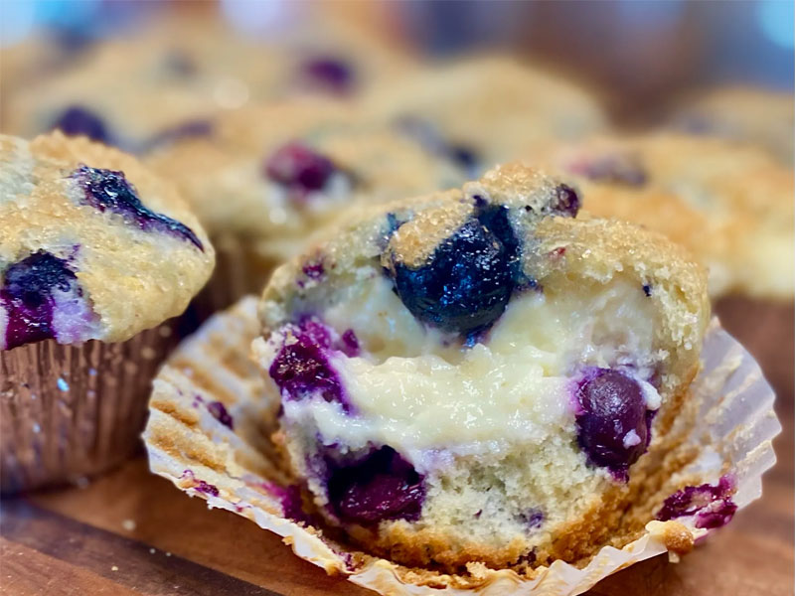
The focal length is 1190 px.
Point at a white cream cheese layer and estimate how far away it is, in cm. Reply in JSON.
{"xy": [477, 375], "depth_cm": 17.6}
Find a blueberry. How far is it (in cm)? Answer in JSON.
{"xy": [464, 276], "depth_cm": 17.4}
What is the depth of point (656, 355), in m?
0.18
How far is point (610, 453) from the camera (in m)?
0.17
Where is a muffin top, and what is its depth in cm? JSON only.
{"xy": [486, 271], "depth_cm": 17.4}
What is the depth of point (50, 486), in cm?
21.0
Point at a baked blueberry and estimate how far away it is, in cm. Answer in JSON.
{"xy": [126, 202], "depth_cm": 18.6}
